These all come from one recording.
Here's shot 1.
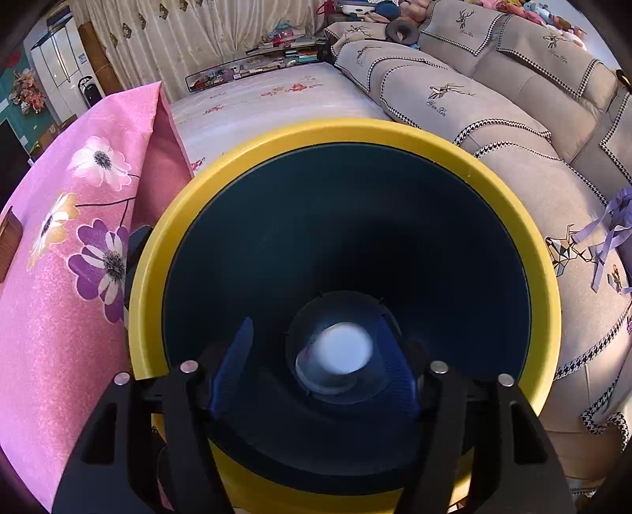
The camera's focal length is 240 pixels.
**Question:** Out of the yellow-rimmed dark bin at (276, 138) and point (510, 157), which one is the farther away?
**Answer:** Point (510, 157)

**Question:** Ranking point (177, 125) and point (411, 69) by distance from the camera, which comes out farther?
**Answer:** Point (177, 125)

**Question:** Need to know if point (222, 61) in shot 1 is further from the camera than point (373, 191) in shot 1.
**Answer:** Yes

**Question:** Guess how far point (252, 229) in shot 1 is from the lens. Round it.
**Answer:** About 18cm

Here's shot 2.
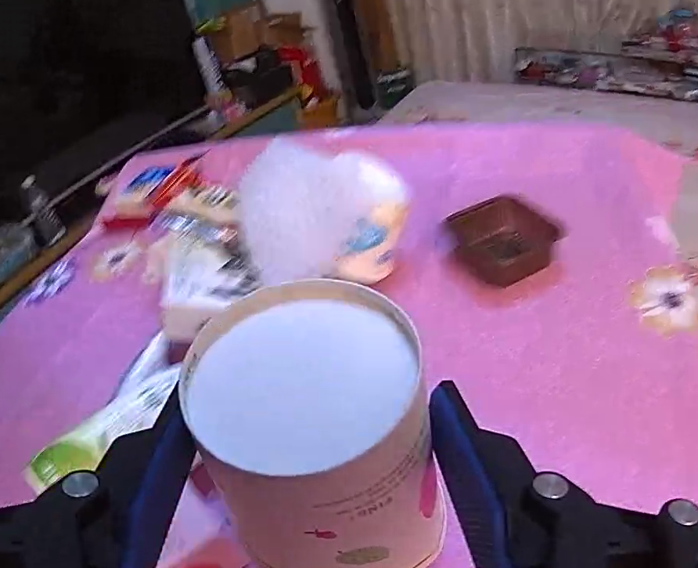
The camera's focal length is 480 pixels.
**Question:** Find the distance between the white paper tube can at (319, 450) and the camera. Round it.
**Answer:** About 9cm

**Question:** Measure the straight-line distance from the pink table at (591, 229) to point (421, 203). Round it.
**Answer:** About 15cm

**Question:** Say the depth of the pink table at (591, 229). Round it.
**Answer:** About 34cm

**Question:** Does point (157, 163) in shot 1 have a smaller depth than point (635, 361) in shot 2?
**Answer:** No

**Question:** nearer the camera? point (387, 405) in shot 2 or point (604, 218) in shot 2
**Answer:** Point (387, 405) in shot 2

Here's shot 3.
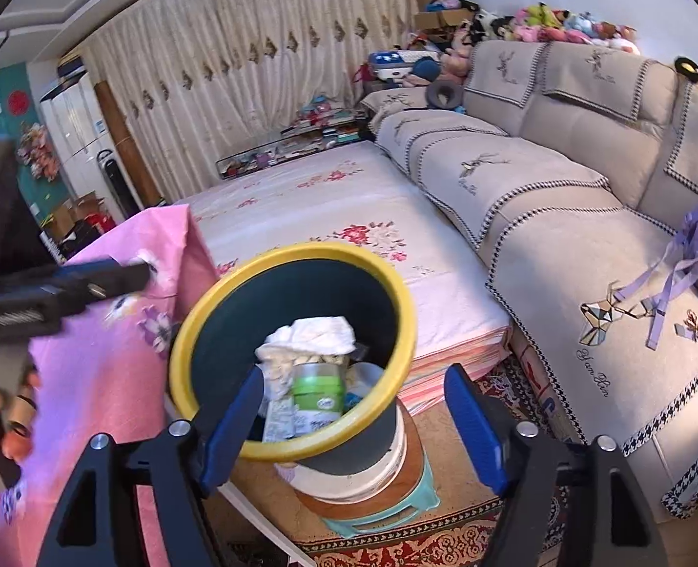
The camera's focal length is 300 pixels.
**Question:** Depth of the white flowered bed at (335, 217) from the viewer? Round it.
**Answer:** About 136cm

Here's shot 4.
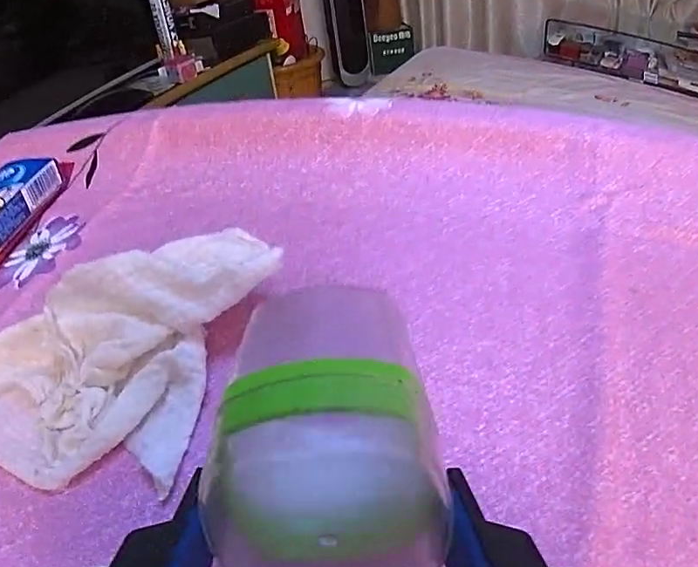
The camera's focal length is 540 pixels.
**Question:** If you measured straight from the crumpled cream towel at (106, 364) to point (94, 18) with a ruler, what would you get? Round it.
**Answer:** About 184cm

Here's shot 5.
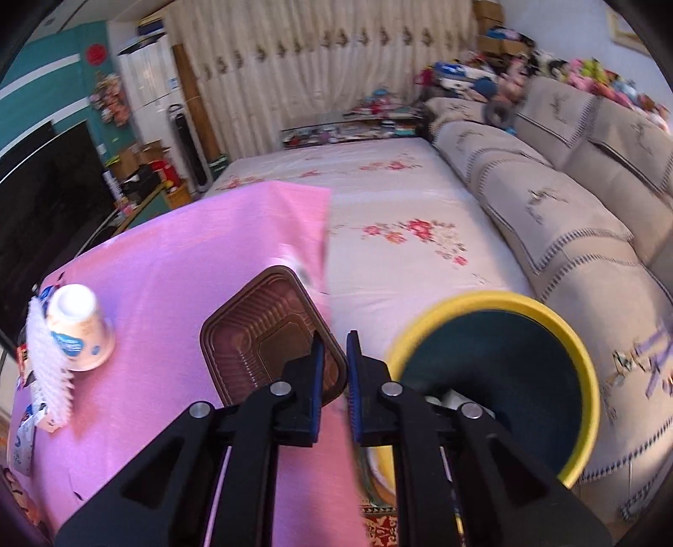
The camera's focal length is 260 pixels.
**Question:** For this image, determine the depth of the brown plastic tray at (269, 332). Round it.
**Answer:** About 14cm

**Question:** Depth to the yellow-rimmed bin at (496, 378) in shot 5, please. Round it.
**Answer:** About 30cm

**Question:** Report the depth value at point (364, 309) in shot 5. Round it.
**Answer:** About 83cm

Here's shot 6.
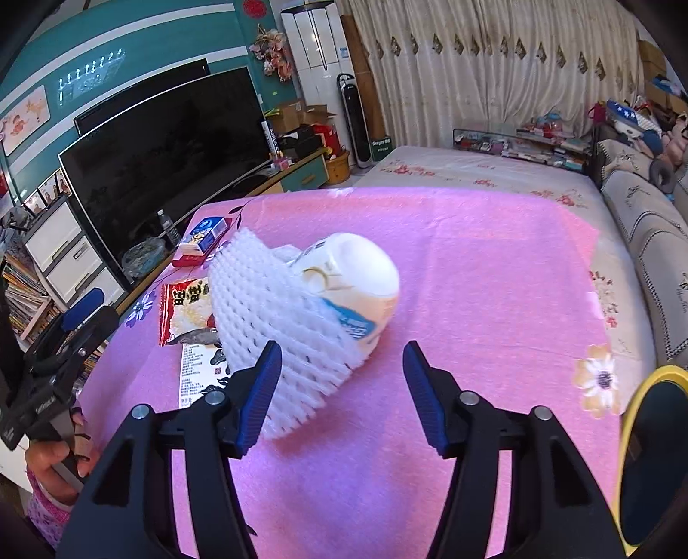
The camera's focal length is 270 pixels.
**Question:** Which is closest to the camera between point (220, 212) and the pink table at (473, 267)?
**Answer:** The pink table at (473, 267)

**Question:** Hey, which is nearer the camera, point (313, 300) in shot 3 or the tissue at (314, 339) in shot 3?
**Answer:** The tissue at (314, 339) in shot 3

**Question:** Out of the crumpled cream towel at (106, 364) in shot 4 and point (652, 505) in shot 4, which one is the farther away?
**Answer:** The crumpled cream towel at (106, 364) in shot 4

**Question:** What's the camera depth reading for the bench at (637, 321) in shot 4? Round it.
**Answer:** About 18cm

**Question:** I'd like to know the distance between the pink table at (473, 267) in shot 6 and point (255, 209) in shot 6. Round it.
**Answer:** About 34cm

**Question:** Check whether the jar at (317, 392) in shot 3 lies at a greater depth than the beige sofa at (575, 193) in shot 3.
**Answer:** No

